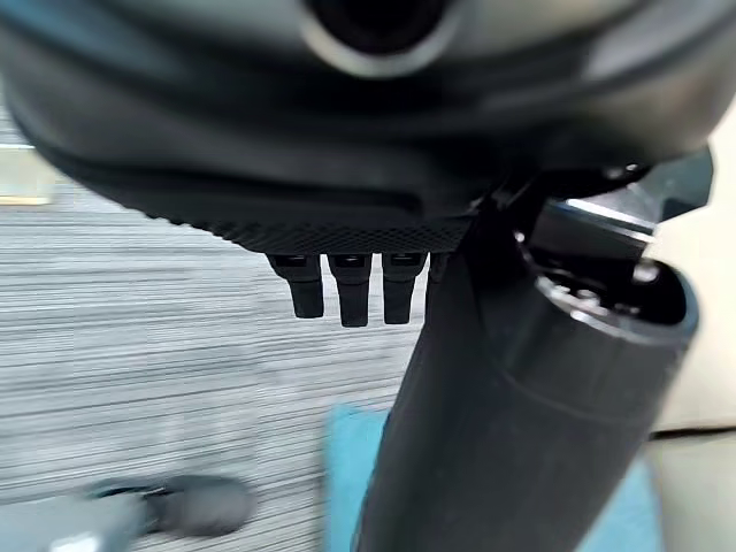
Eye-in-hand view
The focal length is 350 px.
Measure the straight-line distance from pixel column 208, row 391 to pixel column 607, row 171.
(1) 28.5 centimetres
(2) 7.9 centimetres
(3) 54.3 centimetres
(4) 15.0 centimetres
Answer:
(3) 54.3 centimetres
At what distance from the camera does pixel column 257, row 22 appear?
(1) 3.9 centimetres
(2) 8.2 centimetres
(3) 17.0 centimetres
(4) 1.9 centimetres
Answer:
(1) 3.9 centimetres
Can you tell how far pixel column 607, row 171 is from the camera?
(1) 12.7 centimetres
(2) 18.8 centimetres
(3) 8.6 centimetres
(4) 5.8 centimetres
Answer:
(4) 5.8 centimetres
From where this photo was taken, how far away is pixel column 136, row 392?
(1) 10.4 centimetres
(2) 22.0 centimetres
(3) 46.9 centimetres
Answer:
(3) 46.9 centimetres
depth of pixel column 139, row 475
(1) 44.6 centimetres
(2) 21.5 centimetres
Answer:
(1) 44.6 centimetres
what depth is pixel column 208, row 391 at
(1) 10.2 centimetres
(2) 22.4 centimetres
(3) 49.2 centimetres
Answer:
(3) 49.2 centimetres
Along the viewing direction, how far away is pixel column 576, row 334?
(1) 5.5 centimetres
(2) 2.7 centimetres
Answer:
(1) 5.5 centimetres
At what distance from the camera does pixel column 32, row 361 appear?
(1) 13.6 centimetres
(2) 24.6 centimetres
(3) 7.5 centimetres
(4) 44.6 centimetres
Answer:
(4) 44.6 centimetres
